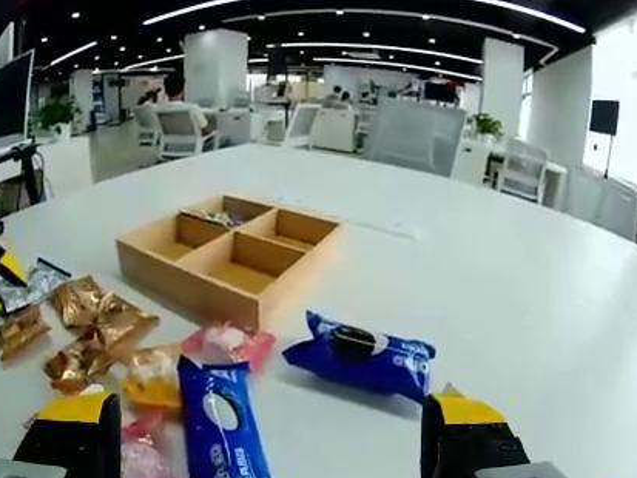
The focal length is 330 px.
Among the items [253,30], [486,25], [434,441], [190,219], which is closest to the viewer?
[434,441]

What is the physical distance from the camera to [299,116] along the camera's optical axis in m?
2.469

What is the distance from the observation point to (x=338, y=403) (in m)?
0.220

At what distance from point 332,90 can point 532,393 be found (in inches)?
227.30

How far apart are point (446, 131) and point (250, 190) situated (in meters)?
0.932

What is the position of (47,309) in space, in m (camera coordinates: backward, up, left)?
(-0.251, -0.074, 0.287)

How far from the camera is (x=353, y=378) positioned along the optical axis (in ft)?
0.737

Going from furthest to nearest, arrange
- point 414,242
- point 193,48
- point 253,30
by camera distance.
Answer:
point 253,30
point 193,48
point 414,242

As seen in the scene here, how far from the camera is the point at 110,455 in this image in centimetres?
6.0

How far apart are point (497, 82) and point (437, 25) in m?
1.351

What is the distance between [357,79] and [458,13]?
2.220m

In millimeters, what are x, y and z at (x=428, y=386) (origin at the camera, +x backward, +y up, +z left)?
(-212, -106, -84)

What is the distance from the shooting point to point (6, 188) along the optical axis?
1169 mm

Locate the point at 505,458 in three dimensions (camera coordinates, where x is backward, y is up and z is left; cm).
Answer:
(-6.2, -5.7, -5.3)

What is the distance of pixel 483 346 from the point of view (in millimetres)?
290

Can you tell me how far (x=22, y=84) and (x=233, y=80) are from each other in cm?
506.0

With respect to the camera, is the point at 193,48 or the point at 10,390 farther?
the point at 193,48

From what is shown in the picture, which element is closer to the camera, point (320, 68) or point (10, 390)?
point (10, 390)

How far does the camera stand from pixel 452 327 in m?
0.316

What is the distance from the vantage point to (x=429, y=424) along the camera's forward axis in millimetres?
92

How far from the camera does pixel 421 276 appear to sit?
0.410m

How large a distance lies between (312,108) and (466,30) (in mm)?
3954

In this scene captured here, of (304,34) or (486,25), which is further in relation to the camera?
(304,34)
